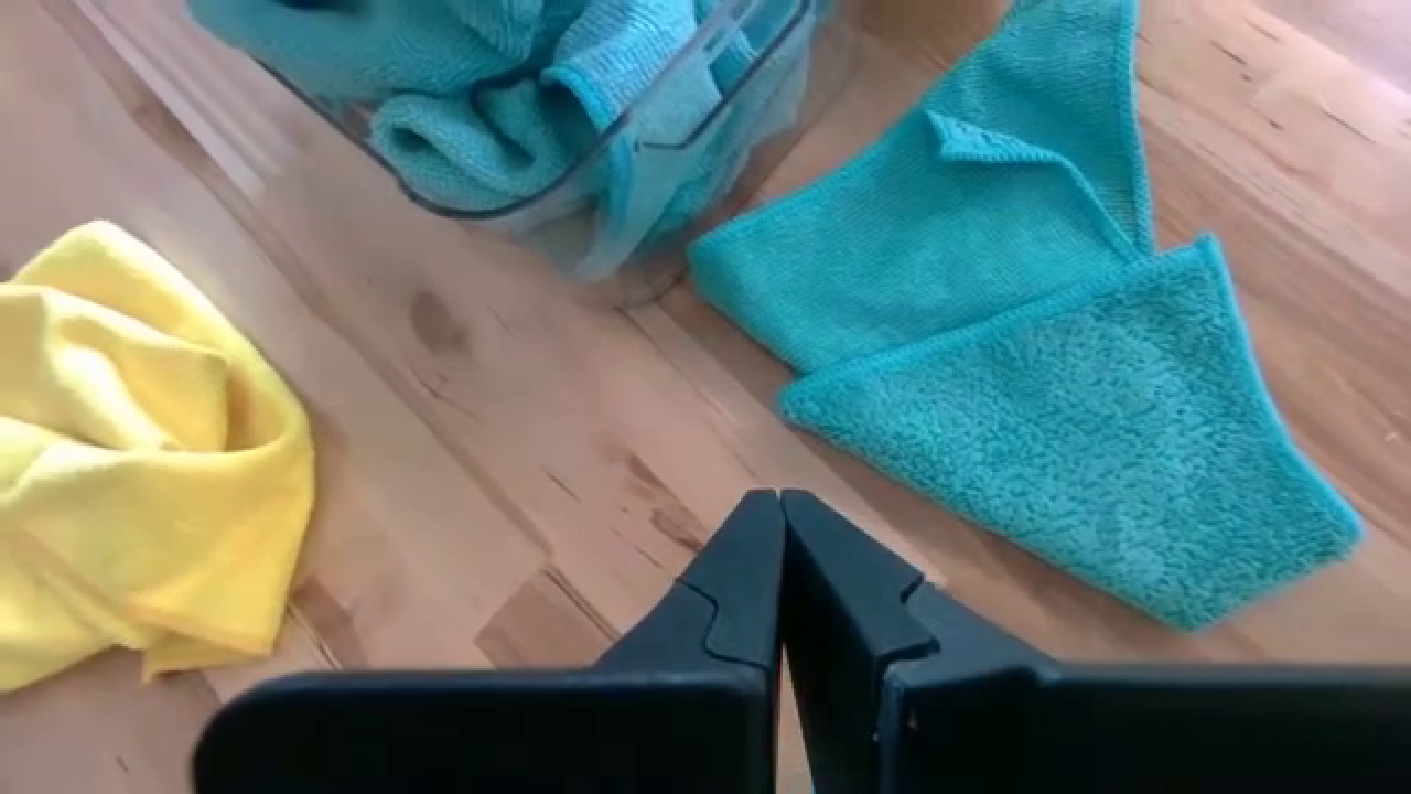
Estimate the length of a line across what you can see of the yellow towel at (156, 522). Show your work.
Real size ~ 17.1 cm
Edge pixels: (156, 254), (156, 673)
Size in pixels = 673 - 254 = 419 px
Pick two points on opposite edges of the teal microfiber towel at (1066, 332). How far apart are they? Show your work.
Real size ~ 13.2 cm
Edge pixels: (824, 437), (1223, 265)
Size in pixels = sqrt((1223 - 824)**2 + (437 - 265)**2) = 434 px
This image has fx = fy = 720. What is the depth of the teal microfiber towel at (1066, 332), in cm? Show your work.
Depth = focal length * real size / size in pixels = 720 * 13.2 / 434 = 21.9 cm
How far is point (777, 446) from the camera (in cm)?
25.0
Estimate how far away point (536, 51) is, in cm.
19.1
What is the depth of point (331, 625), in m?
0.265
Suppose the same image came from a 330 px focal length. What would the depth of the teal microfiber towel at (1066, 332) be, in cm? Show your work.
Depth = focal length * real size / size in pixels = 330 * 13.2 / 434 = 10.0 cm
